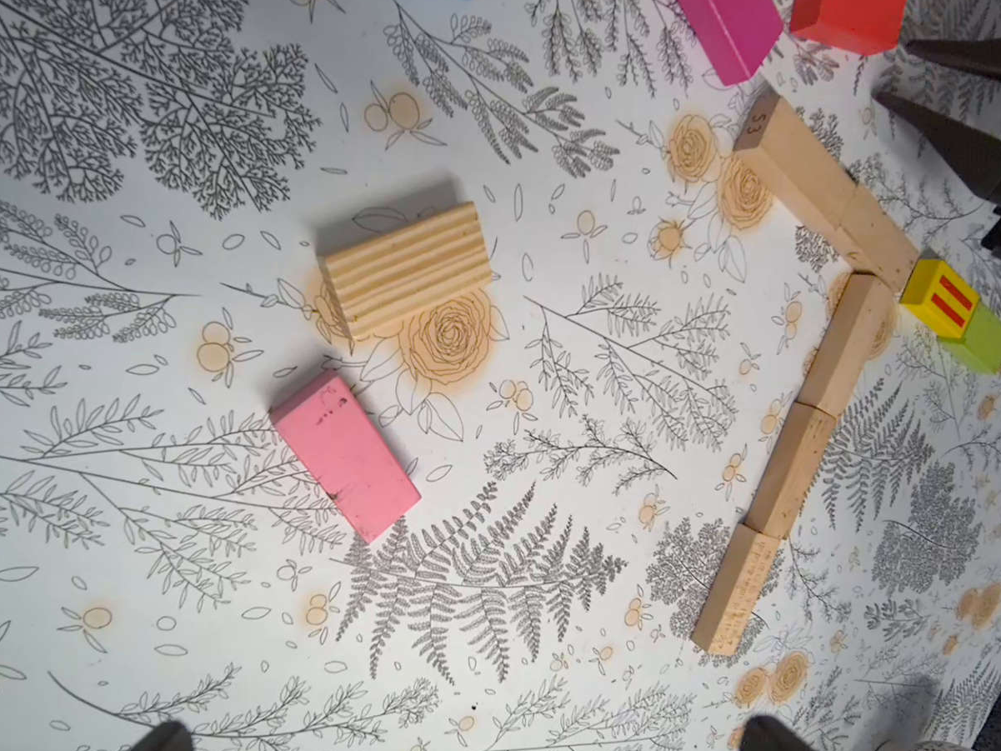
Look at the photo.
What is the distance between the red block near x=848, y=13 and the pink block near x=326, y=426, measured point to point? 0.293 meters
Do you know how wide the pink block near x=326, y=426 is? 0.028 meters
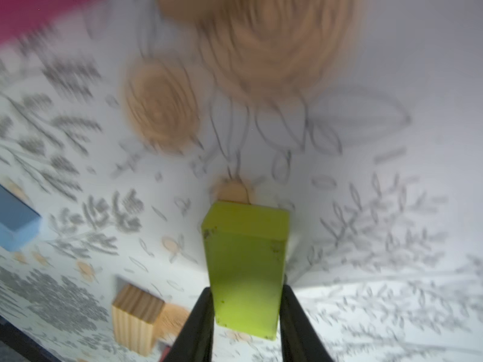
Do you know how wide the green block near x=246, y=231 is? 0.029 meters
